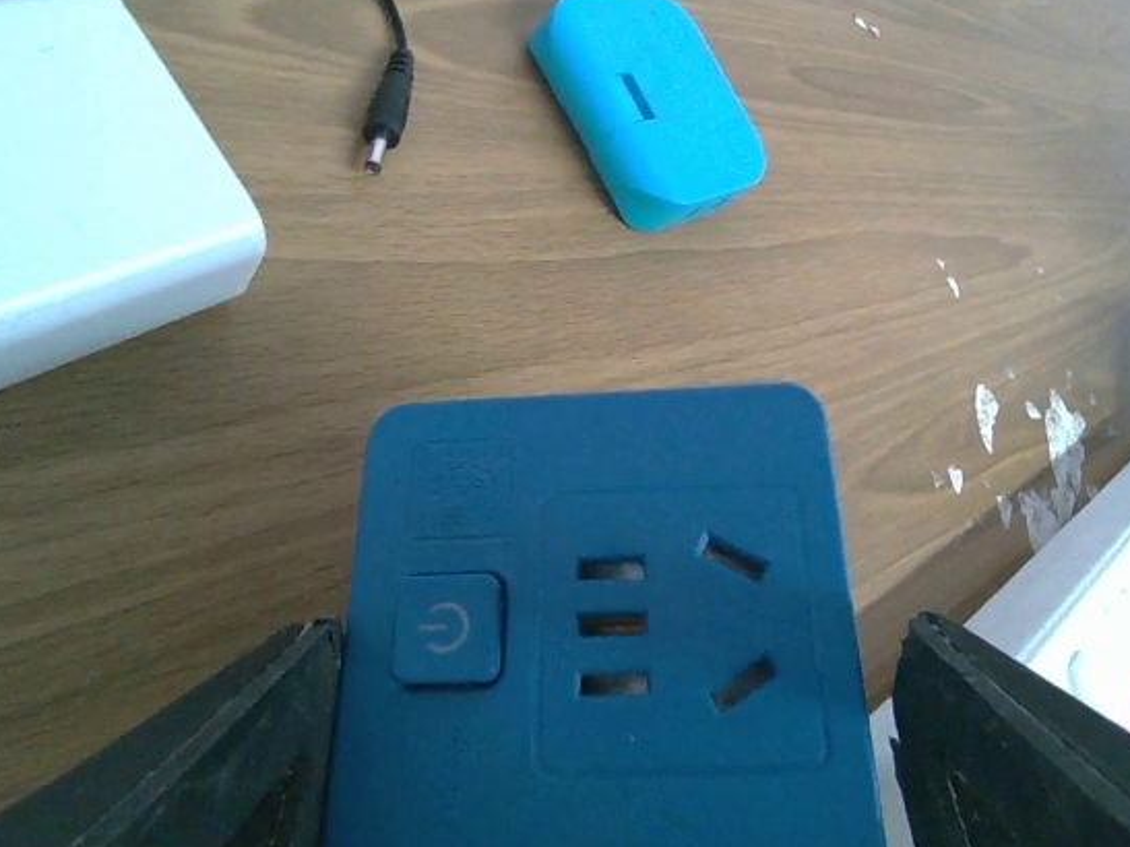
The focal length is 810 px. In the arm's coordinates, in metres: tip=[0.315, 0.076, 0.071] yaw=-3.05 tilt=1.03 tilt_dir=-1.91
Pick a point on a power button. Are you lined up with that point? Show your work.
Power button: pixel (447, 614)
Going straight down, the gripper lands at: (618, 671)
Offset right in the picture ≈ -0.023 m
Offset up in the picture ≈ 0.005 m
Picture right, in the arm's axes = (cos(yaw), sin(yaw)) = (cos(-3.05), sin(-3.05)) = (-0.996, -0.091)
Picture up, in the arm's axes = (-sin(yaw), cos(yaw)) = (0.091, -0.996)
Move = offset right × picture right + offset up × picture up = -0.023 × (-0.996, -0.091) + 0.005 × (0.091, -0.996) = (0.023, -0.003) m
Target = tip + move = (0.315, 0.076) + (0.023, -0.003) = (0.338, 0.073) m
Distance to move = √(0.023² + (-0.003)²) = 0.023 m
Lined up (within 0.02 m)? 0.023 ≥ 0.02, so no
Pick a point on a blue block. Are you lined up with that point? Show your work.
Blue block: pixel (641, 83)
Going straight down, the gripper lands at: (618, 671)
Offset right in the picture ≈ 0.039 m
Offset up in the picture ≈ 0.154 m
Picture right, in the arm's axes = (cos(yaw), sin(yaw)) = (cos(-3.05), sin(-3.05)) = (-0.996, -0.091)
Picture up, in the arm's axes = (-sin(yaw), cos(yaw)) = (0.091, -0.996)
Move = offset right × picture right + offset up × picture up = 0.039 × (-0.996, -0.091) + 0.154 × (0.091, -0.996) = (-0.025, -0.157) m
Target = tip + move = (0.315, 0.076) + (-0.025, -0.157) = (0.290, -0.081) m
Distance to move = √((-0.025)² + (-0.157)²) = 0.159 m
Lined up (within 0.02 m)? 0.159 ≥ 0.02, so no
